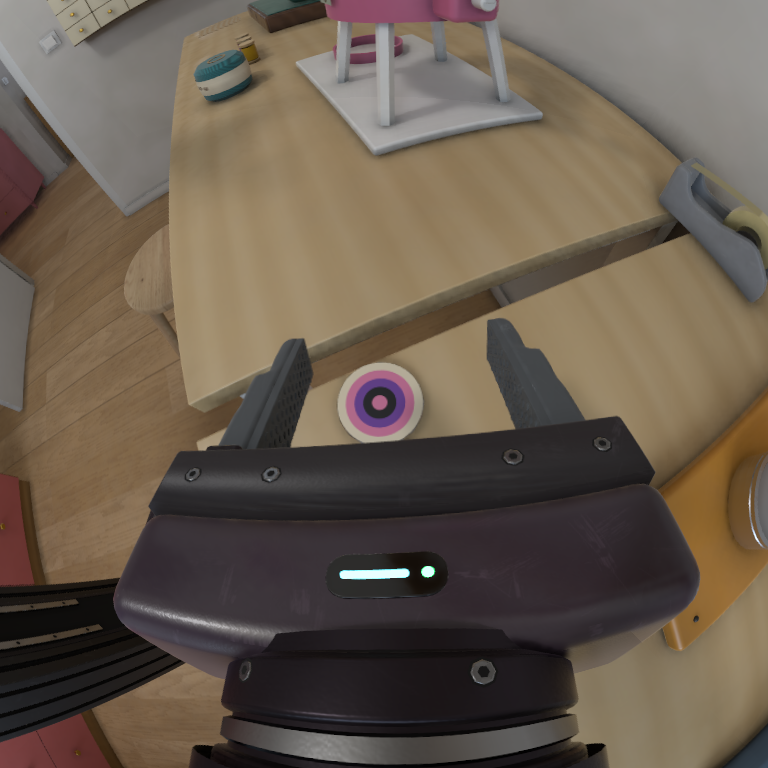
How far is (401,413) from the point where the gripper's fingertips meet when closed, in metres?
0.079

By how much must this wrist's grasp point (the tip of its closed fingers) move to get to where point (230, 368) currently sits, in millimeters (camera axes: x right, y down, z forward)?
(-122, 5, 98)

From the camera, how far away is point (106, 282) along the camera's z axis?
1.394 m

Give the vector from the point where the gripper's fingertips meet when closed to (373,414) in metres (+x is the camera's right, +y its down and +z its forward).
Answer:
(-0.013, 0.036, 0.072)

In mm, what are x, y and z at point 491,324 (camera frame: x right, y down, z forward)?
(45, -25, 149)

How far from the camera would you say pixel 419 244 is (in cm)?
28.0

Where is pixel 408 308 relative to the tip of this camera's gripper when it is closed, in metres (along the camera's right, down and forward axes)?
(0.012, -0.039, 0.103)

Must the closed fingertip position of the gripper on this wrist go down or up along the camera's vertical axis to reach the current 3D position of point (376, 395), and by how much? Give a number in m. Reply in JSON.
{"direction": "down", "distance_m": 0.024}

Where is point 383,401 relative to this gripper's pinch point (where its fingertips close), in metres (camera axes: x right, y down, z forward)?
(-0.006, 0.028, 0.074)

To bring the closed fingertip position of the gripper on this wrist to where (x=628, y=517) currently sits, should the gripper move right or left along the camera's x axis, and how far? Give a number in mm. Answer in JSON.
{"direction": "right", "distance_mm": 37}

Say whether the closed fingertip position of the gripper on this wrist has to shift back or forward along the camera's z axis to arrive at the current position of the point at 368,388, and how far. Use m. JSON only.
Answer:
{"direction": "forward", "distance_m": 0.078}

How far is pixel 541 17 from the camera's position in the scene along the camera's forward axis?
345 millimetres

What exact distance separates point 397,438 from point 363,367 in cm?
5.4

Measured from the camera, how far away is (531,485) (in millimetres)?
63

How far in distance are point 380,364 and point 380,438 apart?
0.165 ft

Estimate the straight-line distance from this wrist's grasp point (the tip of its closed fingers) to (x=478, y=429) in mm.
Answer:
96

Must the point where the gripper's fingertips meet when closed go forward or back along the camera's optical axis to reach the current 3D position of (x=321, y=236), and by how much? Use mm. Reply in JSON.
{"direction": "forward", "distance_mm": 131}

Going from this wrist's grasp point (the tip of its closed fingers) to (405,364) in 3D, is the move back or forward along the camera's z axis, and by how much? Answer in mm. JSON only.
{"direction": "forward", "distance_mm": 84}

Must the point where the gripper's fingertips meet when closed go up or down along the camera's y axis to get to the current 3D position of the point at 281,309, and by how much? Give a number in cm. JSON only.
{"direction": "up", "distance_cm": 4.1}

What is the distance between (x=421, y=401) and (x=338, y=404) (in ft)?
0.179
